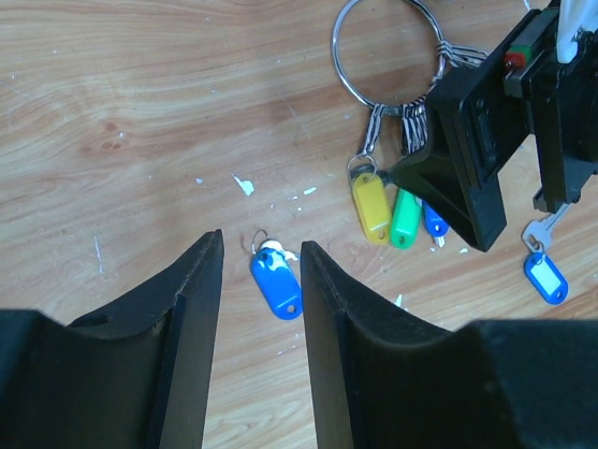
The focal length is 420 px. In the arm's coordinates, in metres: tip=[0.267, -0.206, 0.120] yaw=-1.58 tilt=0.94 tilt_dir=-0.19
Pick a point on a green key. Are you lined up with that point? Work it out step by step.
Green key: at (408, 204)
Where the gripper would land if lowered vertically: (216, 232)
Error right in the picture ~ 0.127 m
Error up in the picture ~ 0.020 m
Picture right, in the arm's axes = (cos(yaw), sin(yaw)) = (cos(-1.58), sin(-1.58)) = (-0.009, -1.000)
Picture up, in the arm's axes = (-sin(yaw), cos(yaw)) = (1.000, -0.009)
Move = error right * picture right + error up * picture up = 0.127 * (-0.009, -1.000) + 0.020 * (1.000, -0.009) = (0.019, -0.127) m
New position = tip + move = (0.267, -0.206) + (0.019, -0.127) = (0.286, -0.333) m
Distance to move = sqrt(0.019**2 + (-0.127)**2) = 0.128 m
Lined up (within 0.02 m)? 0.128 >= 0.02, so no
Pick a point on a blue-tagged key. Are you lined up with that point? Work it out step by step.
Blue-tagged key: at (541, 271)
Where the gripper would land if lowered vertically: (216, 232)
Error right in the picture ~ 0.245 m
Error up in the picture ~ -0.027 m
Picture right, in the arm's axes = (cos(yaw), sin(yaw)) = (cos(-1.58), sin(-1.58)) = (-0.009, -1.000)
Picture up, in the arm's axes = (-sin(yaw), cos(yaw)) = (1.000, -0.009)
Move = error right * picture right + error up * picture up = 0.245 * (-0.009, -1.000) + (-0.027) * (1.000, -0.009) = (-0.029, -0.245) m
New position = tip + move = (0.267, -0.206) + (-0.029, -0.245) = (0.238, -0.451) m
Distance to move = sqrt((-0.029)**2 + (-0.245)**2) = 0.247 m
Lined up (within 0.02 m)? 0.247 >= 0.02, so no
